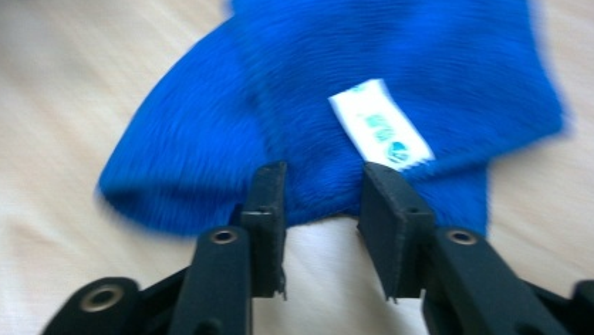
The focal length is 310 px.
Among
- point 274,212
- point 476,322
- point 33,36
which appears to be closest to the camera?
point 476,322

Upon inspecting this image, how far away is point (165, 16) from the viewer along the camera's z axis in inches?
6.56

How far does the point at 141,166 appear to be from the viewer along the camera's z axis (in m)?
0.091

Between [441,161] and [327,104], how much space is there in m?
0.039

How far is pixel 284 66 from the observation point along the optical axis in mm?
100

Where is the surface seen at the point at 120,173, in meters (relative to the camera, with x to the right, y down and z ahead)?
(-0.053, 0.002, 0.091)

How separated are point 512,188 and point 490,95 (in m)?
0.042

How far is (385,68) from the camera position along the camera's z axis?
10.4 cm

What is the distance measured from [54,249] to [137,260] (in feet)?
0.103

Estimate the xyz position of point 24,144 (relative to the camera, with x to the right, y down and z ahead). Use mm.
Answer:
(-117, -10, 131)

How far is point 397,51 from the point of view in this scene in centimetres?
10.5

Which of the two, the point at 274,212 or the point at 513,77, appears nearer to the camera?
the point at 274,212

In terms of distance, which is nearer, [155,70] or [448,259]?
[448,259]

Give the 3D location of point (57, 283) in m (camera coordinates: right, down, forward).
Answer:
(-0.083, 0.040, 0.105)

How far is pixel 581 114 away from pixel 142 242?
0.610ft

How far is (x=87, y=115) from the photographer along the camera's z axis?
0.137m

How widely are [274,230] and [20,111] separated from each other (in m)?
0.143

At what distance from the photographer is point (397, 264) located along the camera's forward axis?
0.072m

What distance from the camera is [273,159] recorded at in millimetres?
96

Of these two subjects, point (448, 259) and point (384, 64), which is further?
point (384, 64)

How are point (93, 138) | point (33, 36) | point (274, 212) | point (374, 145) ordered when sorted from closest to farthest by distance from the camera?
point (274, 212) < point (374, 145) < point (93, 138) < point (33, 36)

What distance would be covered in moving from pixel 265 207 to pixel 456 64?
8.0 cm

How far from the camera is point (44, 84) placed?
14.6 centimetres
